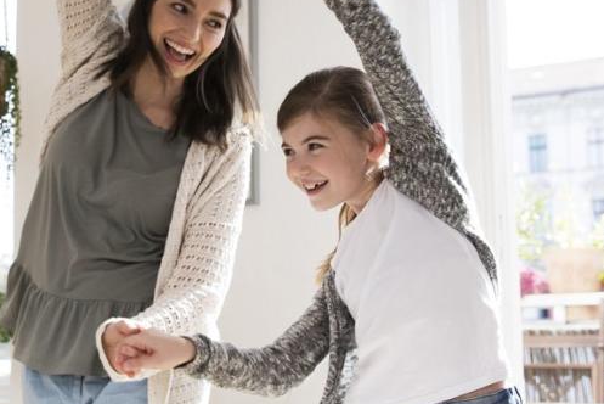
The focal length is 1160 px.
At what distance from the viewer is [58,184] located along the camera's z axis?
1803mm

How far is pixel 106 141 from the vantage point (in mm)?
1851

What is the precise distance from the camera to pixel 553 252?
5.61 meters

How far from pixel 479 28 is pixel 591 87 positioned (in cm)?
991

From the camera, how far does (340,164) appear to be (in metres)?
1.64

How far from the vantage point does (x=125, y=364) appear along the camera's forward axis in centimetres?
148

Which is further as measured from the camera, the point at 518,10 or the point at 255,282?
the point at 518,10

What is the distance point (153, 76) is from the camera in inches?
75.4

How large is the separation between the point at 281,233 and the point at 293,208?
0.07m

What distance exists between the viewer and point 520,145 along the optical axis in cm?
1429

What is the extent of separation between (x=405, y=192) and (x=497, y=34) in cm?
105

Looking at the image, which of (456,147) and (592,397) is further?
(592,397)

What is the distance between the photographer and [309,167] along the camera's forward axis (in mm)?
1630

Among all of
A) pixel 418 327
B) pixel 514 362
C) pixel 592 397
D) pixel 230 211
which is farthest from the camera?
pixel 592 397

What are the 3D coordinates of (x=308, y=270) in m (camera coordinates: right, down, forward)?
(0.01, 0.16, 2.76)

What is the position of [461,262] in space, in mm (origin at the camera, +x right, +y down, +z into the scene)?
(205, 77, 1551)

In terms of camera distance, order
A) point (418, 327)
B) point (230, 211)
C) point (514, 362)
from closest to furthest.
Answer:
1. point (418, 327)
2. point (230, 211)
3. point (514, 362)

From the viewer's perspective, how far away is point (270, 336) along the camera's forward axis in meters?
2.78

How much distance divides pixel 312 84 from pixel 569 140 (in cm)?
1248

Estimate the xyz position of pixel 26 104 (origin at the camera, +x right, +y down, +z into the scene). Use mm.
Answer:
(-773, -274, 3180)

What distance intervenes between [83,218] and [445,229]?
576 millimetres

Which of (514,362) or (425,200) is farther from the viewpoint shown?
(514,362)

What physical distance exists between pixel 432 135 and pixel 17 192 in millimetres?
1839
